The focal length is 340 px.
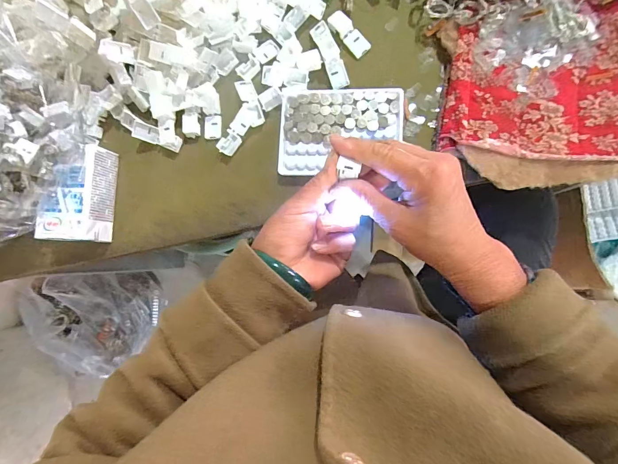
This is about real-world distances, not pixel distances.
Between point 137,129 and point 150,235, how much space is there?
12.4 cm

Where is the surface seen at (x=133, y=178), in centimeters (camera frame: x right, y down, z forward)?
(-21.2, -6.5, 41.5)

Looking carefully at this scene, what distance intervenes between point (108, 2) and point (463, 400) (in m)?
0.482

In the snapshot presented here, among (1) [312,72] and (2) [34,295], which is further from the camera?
(2) [34,295]

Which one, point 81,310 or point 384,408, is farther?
point 81,310

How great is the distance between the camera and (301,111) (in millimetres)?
370

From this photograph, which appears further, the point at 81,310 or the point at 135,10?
the point at 81,310

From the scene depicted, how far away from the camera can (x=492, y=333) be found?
0.830ft

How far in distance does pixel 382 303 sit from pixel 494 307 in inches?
5.64

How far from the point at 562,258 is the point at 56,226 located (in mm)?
964

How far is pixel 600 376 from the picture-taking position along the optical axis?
228 mm

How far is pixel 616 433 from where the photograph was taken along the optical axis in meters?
0.219

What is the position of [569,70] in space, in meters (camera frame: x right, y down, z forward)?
(0.251, -0.155, 0.329)

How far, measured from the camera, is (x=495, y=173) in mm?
334

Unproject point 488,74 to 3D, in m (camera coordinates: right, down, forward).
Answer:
(0.178, -0.156, 0.340)

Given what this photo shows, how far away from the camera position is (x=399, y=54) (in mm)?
375

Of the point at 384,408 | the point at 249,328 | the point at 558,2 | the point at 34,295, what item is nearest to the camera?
the point at 384,408

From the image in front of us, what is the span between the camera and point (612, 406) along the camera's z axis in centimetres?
22.2

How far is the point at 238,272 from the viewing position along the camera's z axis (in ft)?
0.862

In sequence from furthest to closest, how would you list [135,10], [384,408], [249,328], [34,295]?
[34,295] → [135,10] → [249,328] → [384,408]

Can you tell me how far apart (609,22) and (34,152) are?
57.7cm

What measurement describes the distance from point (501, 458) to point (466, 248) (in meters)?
0.138

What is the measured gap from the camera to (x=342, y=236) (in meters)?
0.289
